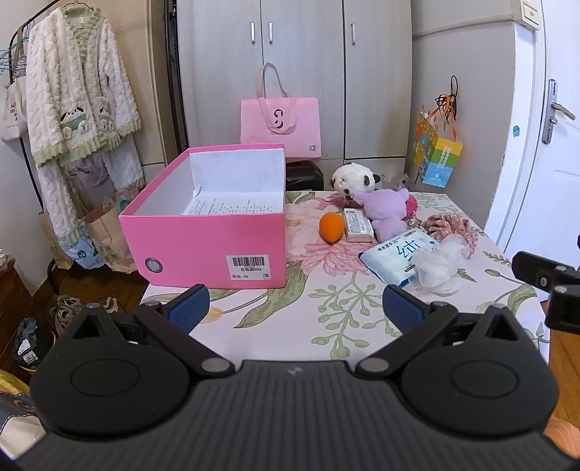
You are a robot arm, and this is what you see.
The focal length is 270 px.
After a horizontal flip of the picture, would the small packet seen at (358,225) sit further to the right or left than the fluffy robe? left
If you faced the camera, which of your ears, right or left, would be farther from the wipes pack? right
If I poke the fluffy robe on its left side, will it slide toward the centre of the photo? yes
To touch the fluffy robe, would the camera have to travel farther than the purple plush seen at (386,213) is from it? yes
